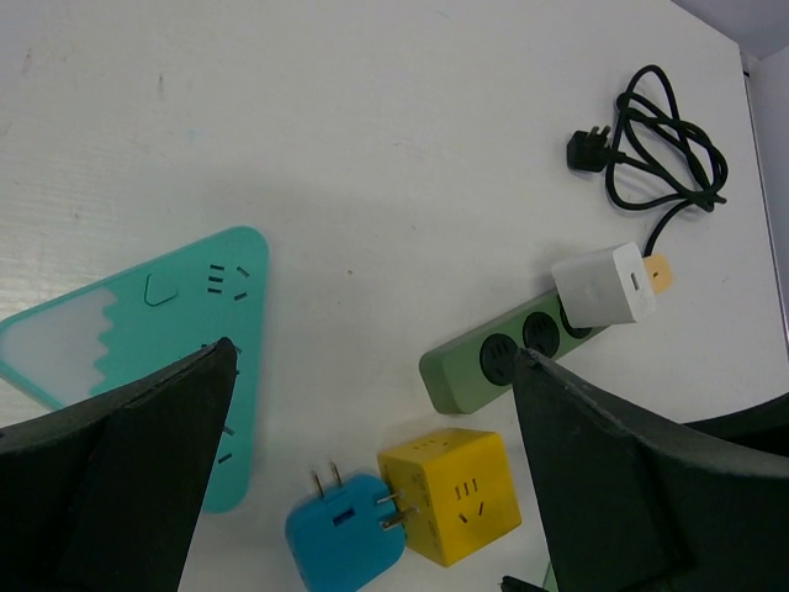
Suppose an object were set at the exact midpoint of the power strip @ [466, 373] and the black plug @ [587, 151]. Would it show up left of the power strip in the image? No.
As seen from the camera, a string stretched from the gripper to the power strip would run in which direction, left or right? Right.
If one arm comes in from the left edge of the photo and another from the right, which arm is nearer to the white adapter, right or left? Right.
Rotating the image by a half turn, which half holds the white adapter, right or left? Left.
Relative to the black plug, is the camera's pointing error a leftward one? Yes.
